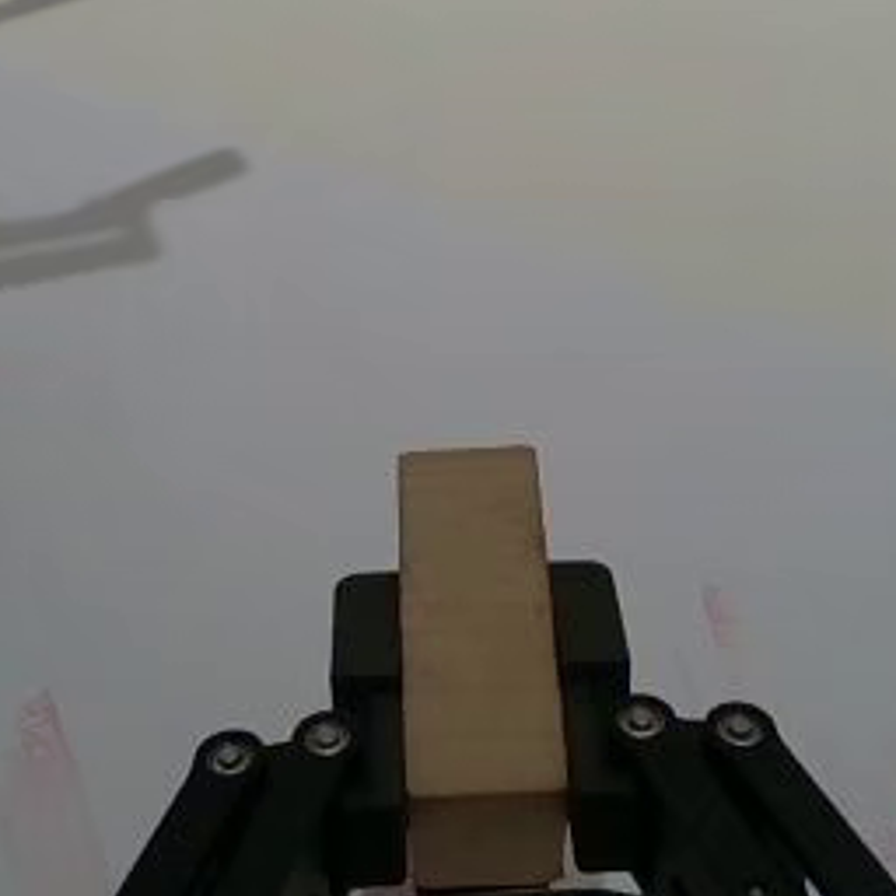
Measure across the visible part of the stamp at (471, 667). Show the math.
Real size ≈ 1.8 cm
Edge pixels: (402, 670), (563, 665)
Size in the image = sqrt((563 - 402)^2 + (670 - 665)^2) = 161 px
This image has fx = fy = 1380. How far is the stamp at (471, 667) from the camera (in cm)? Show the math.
Distance = focal length * real size / size in the image = 1380 * 1.8 / 161 = 15.4 cm
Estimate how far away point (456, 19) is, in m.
0.35
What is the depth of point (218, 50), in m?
0.34
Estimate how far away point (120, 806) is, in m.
0.20
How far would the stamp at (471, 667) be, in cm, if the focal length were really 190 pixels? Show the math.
Distance = focal length * real size / size in the image = 190 * 1.8 / 161 = 2.1 cm
